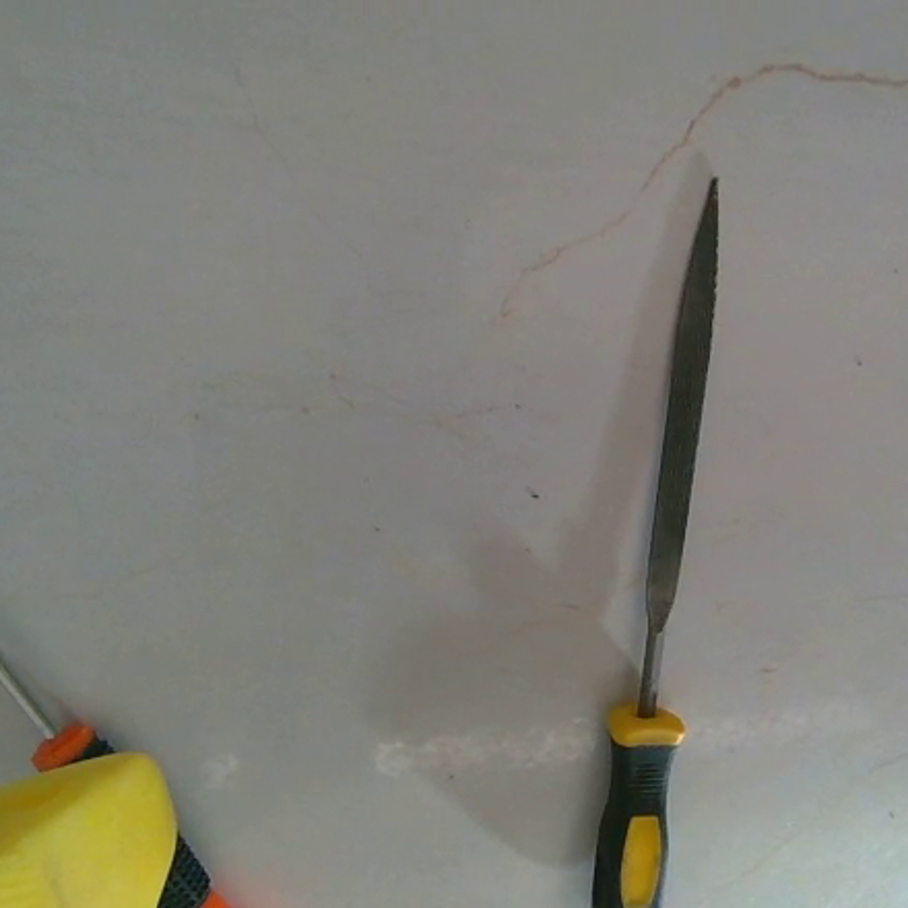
How far must you still advance to be level with the file at x=675, y=519? Round it. Reply in plain English.
Answer:
0.09 meters.
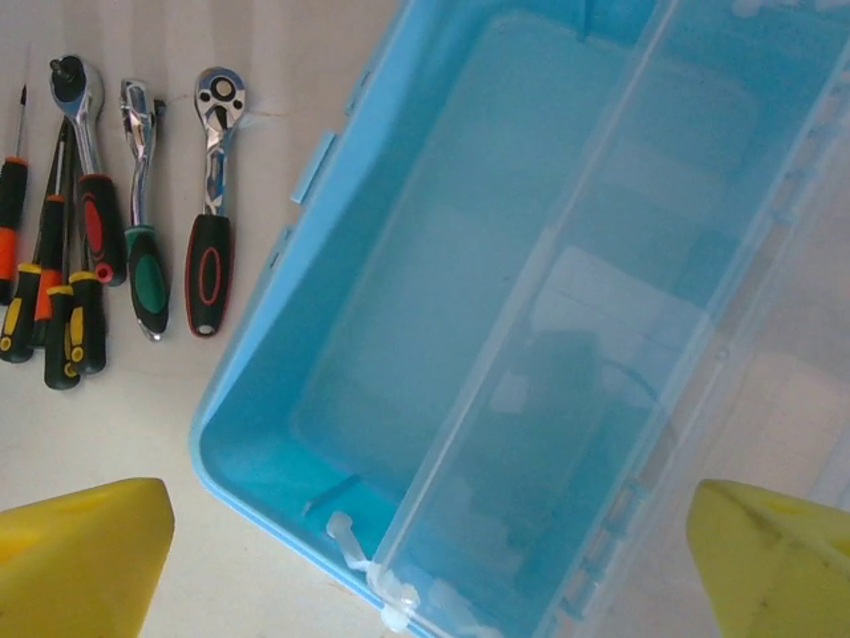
How far must you still advance to be level with the case at x=385, y=346? Round it. Reply in plain English.
Answer:
0.16 meters.
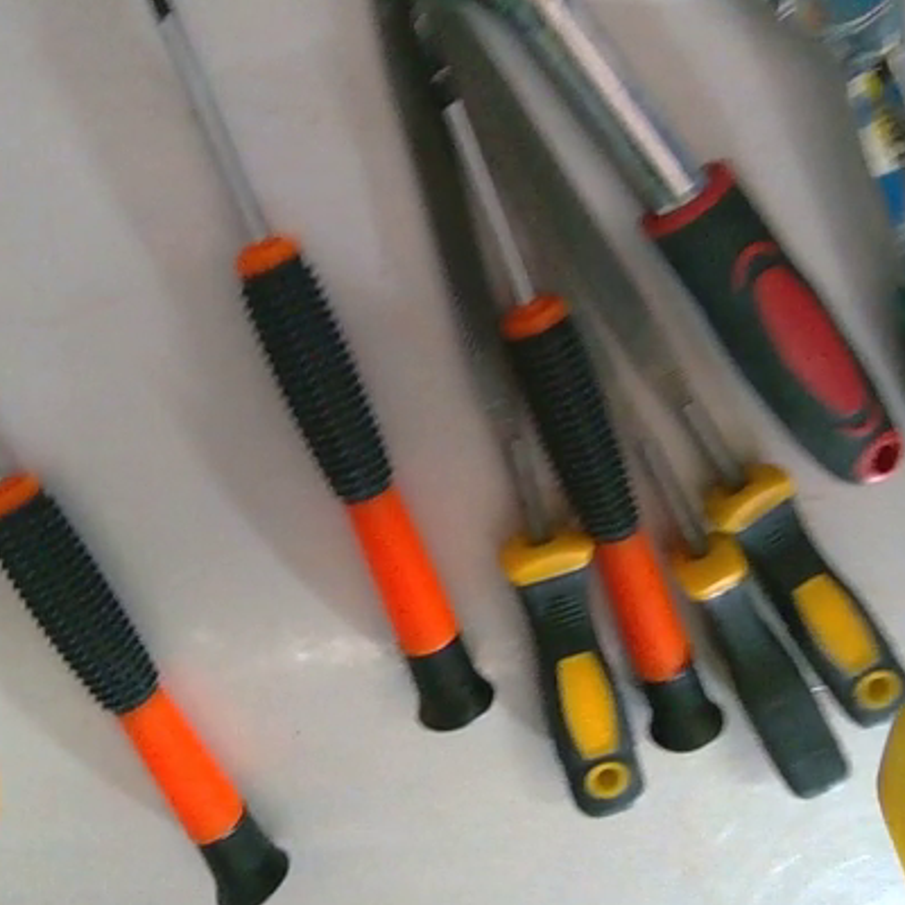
How far must you still advance to be level with the red-handled ratchet at x=781, y=333? Round it. Reply in plain English.
Answer:
0.07 meters.
